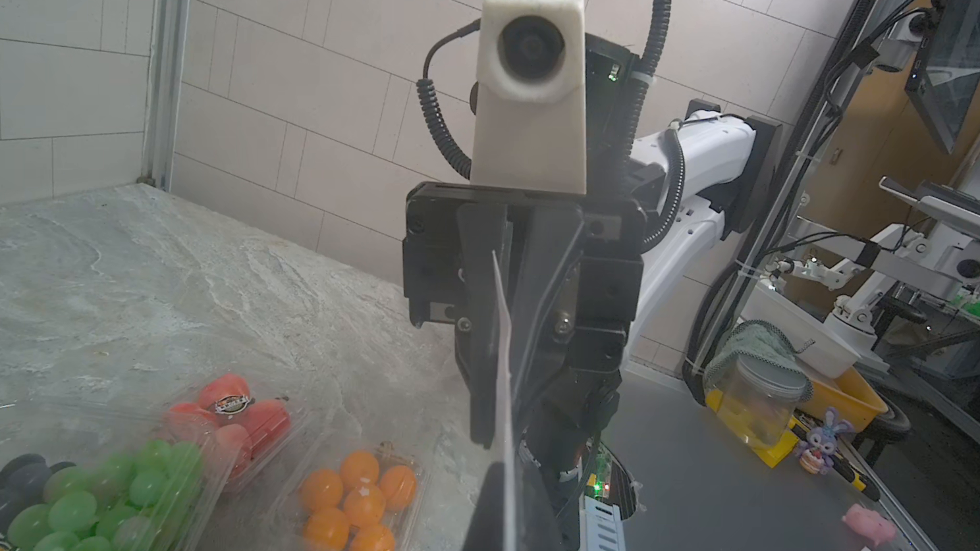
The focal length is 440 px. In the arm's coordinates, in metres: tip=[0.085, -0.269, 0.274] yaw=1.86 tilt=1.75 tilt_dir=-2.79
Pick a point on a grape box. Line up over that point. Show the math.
Grape box: pixel (90, 528)
Where the gripper would land: below the picture
Offset right in the picture: about -0.172 m
Offset up in the picture: about 0.100 m
Picture right, in the arm's axes = (cos(yaw), sin(yaw)) = (cos(1.86), sin(1.86)) = (-0.285, 0.958)
Picture up, in the arm's axes = (-sin(yaw), cos(yaw)) = (-0.958, -0.285)
Move = offset right * picture right + offset up * picture up = -0.172 * (-0.285, 0.958) + 0.100 * (-0.958, -0.285) = (-0.047, -0.193) m
Target = tip + move = (0.085, -0.269) + (-0.047, -0.193) = (0.038, -0.462) m
Distance to move = sqrt((-0.047)^2 + (-0.193)^2) = 0.199 m
Lined up already (within 0.02 m)? 0.199 >= 0.02, so no
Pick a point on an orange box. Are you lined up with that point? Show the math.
Orange box: pixel (356, 515)
Where the gripper would land: below the picture
Offset right in the picture: about -0.050 m
Offset up in the picture: about 0.183 m
Picture right, in the arm's axes = (cos(yaw), sin(yaw)) = (cos(1.86), sin(1.86)) = (-0.285, 0.958)
Picture up, in the arm's axes = (-sin(yaw), cos(yaw)) = (-0.958, -0.285)
Move = offset right * picture right + offset up * picture up = -0.050 * (-0.285, 0.958) + 0.183 * (-0.958, -0.285) = (-0.161, -0.100) m
Target = tip + move = (0.085, -0.269) + (-0.161, -0.100) = (-0.076, -0.369) m
Distance to move = sqrt((-0.161)^2 + (-0.100)^2) = 0.190 m
Lined up (within 0.02 m)? 0.190 >= 0.02, so no
